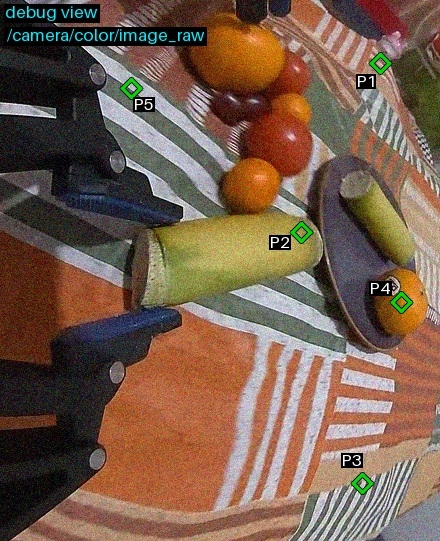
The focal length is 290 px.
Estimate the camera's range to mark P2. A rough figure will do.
~159 millimetres.

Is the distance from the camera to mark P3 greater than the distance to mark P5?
Yes.

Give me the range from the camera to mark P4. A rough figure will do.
~217 millimetres.

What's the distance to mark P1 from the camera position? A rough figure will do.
~342 millimetres.

